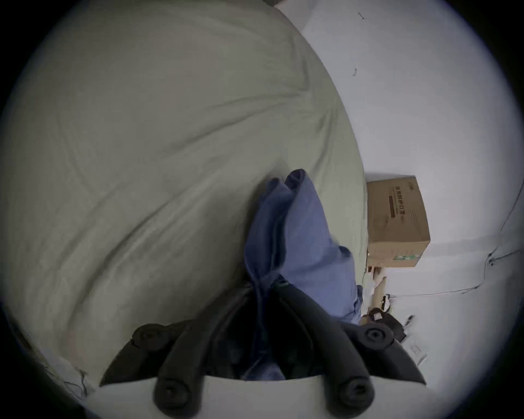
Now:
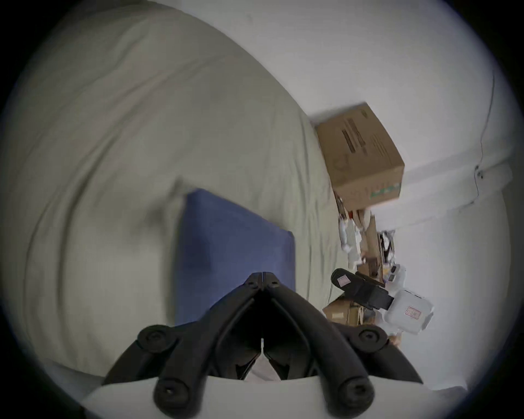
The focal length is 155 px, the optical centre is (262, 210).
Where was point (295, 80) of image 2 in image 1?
[367, 138]
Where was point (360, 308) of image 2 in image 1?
hidden
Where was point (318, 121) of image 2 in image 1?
[371, 179]
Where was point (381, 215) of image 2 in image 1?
[390, 278]
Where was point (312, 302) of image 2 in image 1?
hidden
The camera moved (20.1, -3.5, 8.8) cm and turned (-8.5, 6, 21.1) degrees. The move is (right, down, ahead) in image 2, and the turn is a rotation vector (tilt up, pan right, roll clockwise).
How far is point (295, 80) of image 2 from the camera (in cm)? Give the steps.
Same point in image 1: (367, 138)
Lens distortion: too large to triangulate
Depth ~ 75.2 cm
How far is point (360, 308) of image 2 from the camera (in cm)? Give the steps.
Same point in image 1: hidden, so can't triangulate
Depth ~ 101.3 cm
